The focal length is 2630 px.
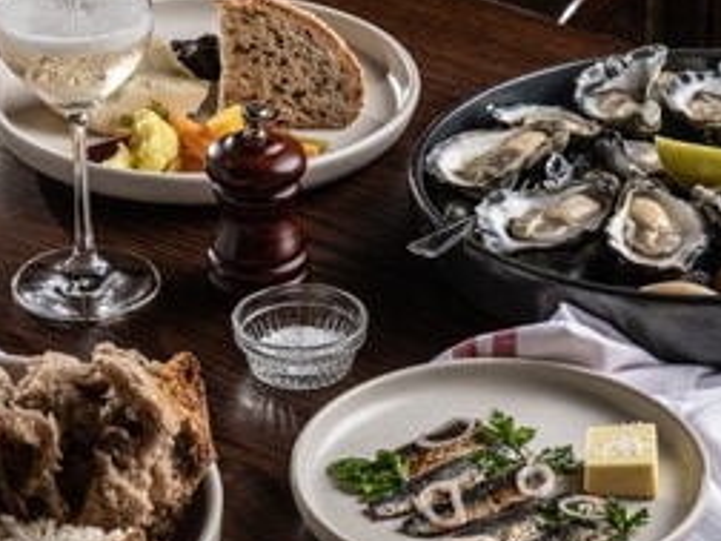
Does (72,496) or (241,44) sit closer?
(72,496)

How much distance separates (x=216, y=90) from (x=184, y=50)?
39 millimetres

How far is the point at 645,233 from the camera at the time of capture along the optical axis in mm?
1539

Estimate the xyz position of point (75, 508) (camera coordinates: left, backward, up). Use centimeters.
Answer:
(14, -128, -12)

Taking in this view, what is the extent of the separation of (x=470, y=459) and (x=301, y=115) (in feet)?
1.44

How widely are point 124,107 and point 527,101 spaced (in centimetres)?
27

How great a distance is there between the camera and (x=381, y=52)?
182cm

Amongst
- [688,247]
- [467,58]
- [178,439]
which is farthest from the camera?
[467,58]

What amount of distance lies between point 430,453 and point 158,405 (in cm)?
17

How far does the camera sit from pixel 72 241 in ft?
5.30

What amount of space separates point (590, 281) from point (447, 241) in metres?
0.08

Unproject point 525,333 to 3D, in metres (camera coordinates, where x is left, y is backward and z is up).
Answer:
(-0.09, -1.45, -0.03)

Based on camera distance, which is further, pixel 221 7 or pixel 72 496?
pixel 221 7

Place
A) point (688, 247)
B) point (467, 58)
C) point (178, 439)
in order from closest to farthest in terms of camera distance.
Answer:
point (178, 439), point (688, 247), point (467, 58)

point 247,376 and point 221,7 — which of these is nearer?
point 247,376

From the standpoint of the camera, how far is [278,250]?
1.54m

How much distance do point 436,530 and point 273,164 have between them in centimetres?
30

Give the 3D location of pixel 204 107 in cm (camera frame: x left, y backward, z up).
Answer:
(11, -178, 11)

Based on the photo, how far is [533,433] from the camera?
1.40m

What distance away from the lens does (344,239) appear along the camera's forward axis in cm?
162

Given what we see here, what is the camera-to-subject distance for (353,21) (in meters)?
1.84

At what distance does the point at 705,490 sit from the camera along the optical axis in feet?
4.34

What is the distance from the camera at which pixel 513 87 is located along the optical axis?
1.70 metres
